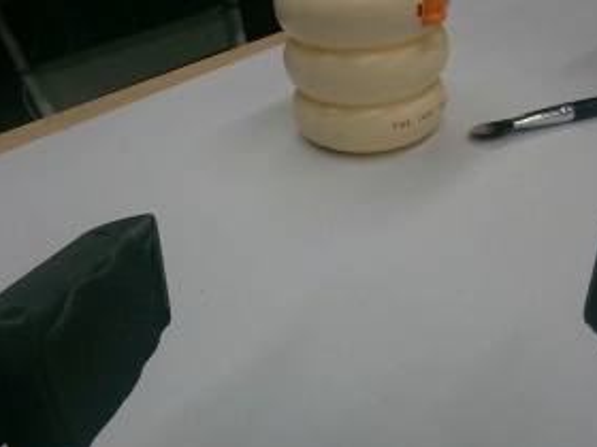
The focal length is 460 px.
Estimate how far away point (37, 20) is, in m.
1.383
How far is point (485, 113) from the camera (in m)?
0.333
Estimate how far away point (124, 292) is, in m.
0.078
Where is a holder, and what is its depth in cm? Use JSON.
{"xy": [369, 73], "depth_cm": 26.0}
